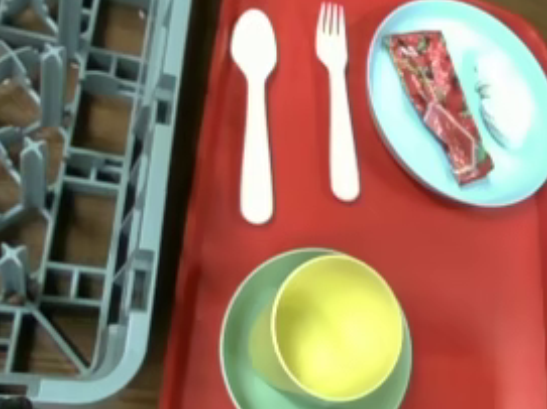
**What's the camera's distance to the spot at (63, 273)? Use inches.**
Close to 15.4 in.

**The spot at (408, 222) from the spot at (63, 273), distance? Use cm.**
Best guess: 23.7 cm.

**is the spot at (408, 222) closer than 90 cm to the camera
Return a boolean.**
True

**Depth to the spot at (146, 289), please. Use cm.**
Roughly 31.6 cm.

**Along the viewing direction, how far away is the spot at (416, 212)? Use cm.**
About 48.4 cm from the camera.

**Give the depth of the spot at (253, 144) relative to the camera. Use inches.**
Looks like 17.8 in.

